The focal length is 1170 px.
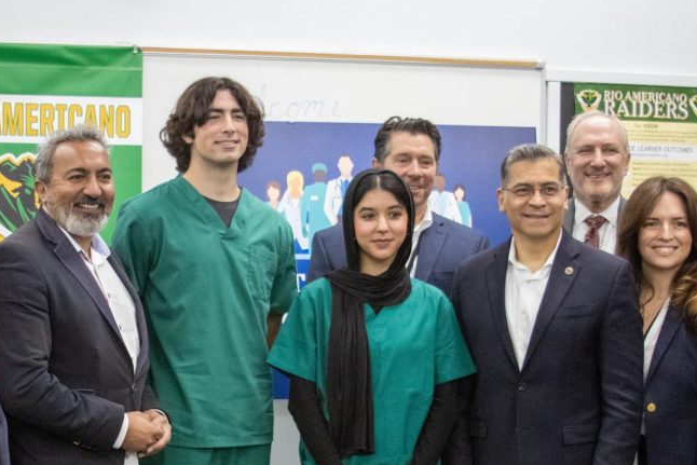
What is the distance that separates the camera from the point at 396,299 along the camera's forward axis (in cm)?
294

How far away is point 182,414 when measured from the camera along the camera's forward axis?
289 cm

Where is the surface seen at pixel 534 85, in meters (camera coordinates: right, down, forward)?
(0.73, -0.57, 4.69)

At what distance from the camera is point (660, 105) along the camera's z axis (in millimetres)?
4848

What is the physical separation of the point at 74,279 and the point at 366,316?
725mm

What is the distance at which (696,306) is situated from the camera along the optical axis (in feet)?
9.67

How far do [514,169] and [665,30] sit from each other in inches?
87.3

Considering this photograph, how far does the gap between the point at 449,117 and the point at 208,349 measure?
195cm

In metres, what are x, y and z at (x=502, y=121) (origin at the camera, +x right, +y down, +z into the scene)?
(0.59, -0.43, 4.64)

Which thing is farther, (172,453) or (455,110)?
(455,110)

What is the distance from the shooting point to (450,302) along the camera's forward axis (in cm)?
305

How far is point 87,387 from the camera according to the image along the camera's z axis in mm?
2631

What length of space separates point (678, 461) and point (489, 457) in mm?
460

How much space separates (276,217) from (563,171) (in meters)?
0.77

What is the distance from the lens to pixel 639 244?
3.05 meters

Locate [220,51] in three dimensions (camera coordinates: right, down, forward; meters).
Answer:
(-0.47, -0.67, 4.34)

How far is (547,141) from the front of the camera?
4713 mm

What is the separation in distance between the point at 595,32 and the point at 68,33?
2.07 m

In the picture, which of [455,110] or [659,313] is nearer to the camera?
[659,313]

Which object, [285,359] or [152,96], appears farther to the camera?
[152,96]

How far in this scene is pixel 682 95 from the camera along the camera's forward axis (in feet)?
16.0
